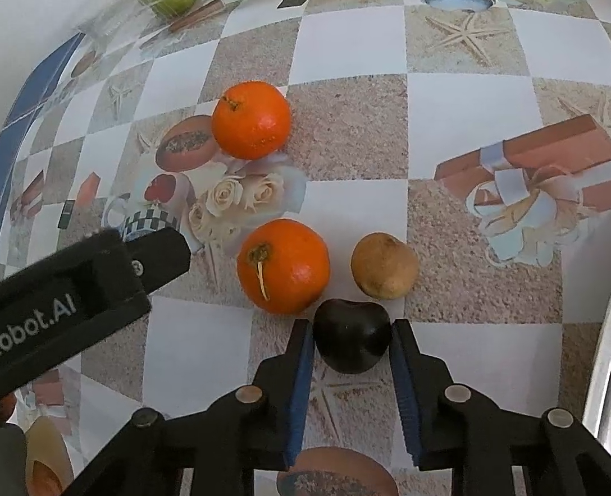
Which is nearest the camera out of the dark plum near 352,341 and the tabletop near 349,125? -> dark plum
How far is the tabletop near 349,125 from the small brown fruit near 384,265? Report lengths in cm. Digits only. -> 7.9
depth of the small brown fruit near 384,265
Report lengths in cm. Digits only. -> 11.9
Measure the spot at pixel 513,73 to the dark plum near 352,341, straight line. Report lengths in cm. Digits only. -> 15.4
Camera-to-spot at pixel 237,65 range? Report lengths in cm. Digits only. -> 20.3
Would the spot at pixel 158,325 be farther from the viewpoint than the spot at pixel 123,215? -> No
